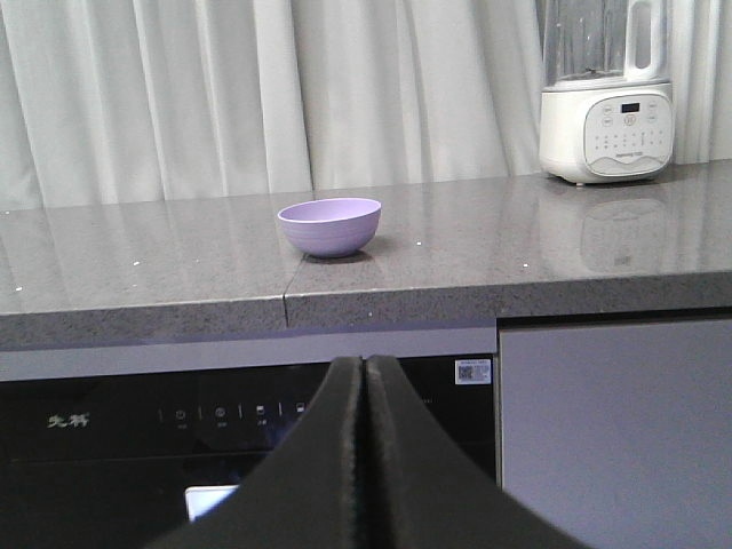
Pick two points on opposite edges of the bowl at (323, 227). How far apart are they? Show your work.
True span ≈ 11.8 cm
Opposite edges: (281, 227), (376, 227)
Span in pixels = 376 − 281 = 95 px
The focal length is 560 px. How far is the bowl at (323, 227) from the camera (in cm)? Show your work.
Distance from the camera = focal length × true span ÷ span in pixels = 560 × 11.8 ÷ 95 = 69.6 cm
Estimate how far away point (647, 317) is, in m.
0.604
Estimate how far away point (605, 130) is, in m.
0.944
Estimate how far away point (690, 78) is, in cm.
109.5
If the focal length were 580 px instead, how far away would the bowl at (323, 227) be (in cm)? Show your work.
Distance from the camera = focal length × true span ÷ span in pixels = 580 × 11.8 ÷ 95 = 72.0 cm
